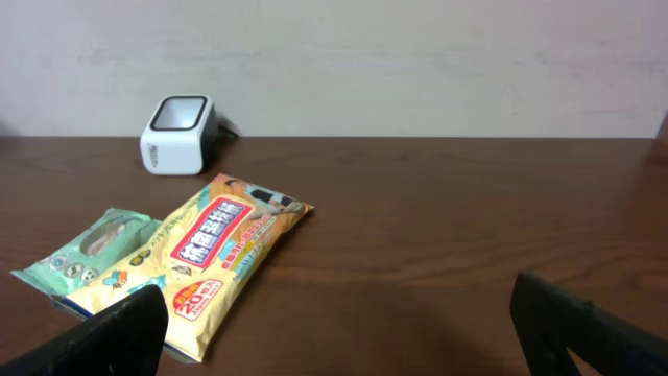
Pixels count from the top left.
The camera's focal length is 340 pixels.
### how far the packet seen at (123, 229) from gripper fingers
30.9 cm

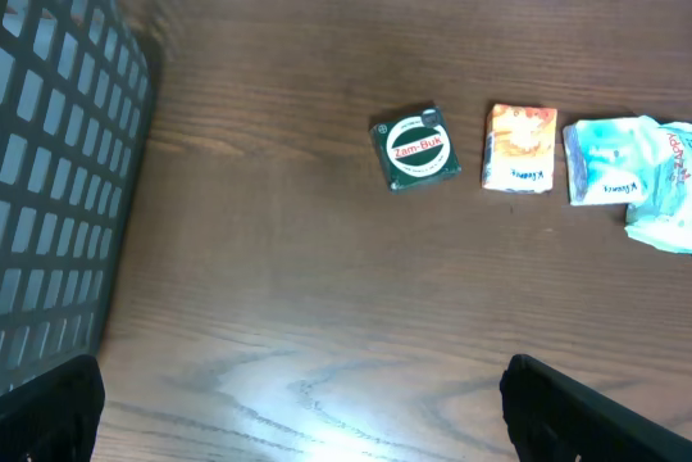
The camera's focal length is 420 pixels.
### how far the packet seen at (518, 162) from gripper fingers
34.3 cm

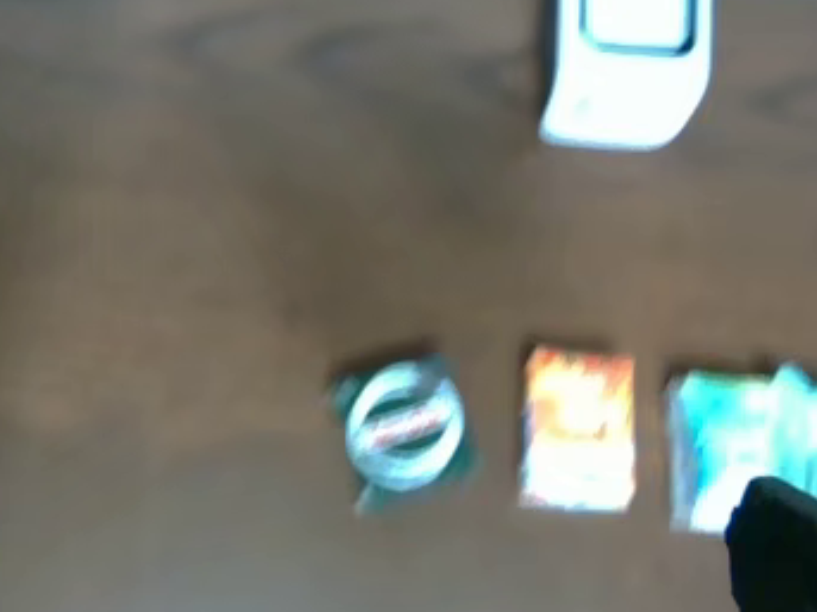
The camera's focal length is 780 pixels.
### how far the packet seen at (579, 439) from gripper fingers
33.2 cm

